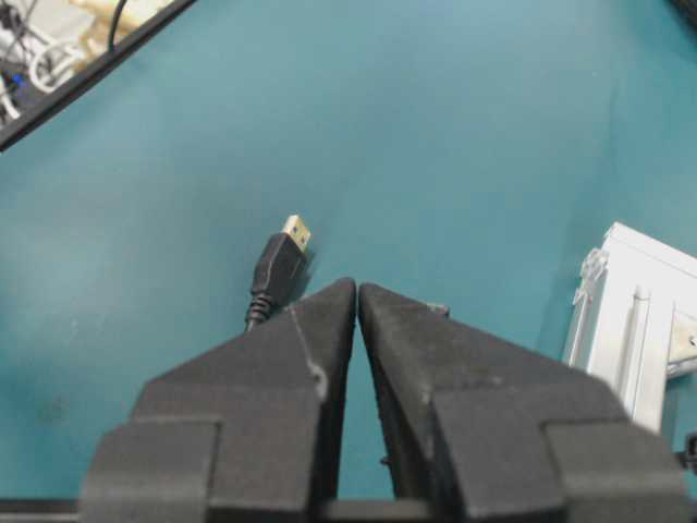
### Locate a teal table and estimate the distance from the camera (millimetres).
[457, 131], 363 millimeters

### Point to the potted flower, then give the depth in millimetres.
No potted flower in view

